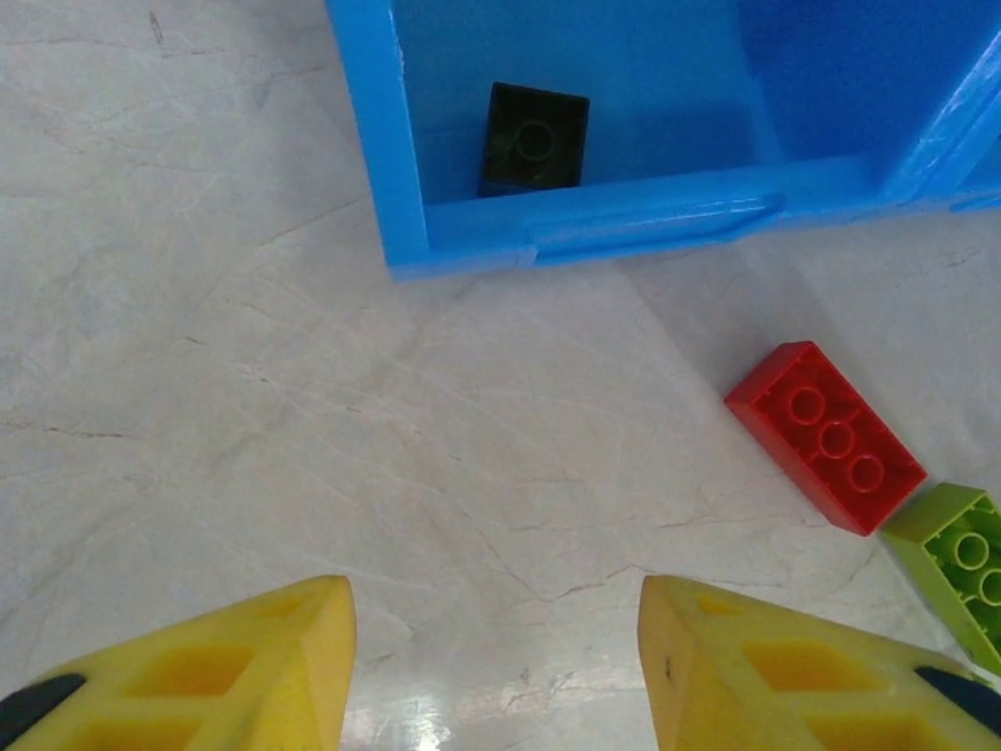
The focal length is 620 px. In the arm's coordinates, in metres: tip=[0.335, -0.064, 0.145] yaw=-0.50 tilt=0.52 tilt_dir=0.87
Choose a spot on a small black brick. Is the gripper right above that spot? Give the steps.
Small black brick: pixel (534, 141)
Where the gripper would land: (454, 495)
Offset right in the picture ≈ 0.024 m
Offset up in the picture ≈ 0.116 m
Picture right, in the arm's axes = (cos(yaw), sin(yaw)) = (cos(-0.50), sin(-0.50)) = (0.878, -0.479)
Picture up, in the arm's axes = (-sin(yaw), cos(yaw)) = (0.479, 0.878)
Move = offset right · picture right + offset up · picture up = 0.024 · (0.878, -0.479) + 0.116 · (0.479, 0.878) = (0.077, 0.090) m
Target = tip + move = (0.335, -0.064) + (0.077, 0.090) = (0.412, 0.026) m
Distance to move = √(0.077² + 0.090²) = 0.118 m
Lined up (within 0.02 m)? 0.118 ≥ 0.02, so no
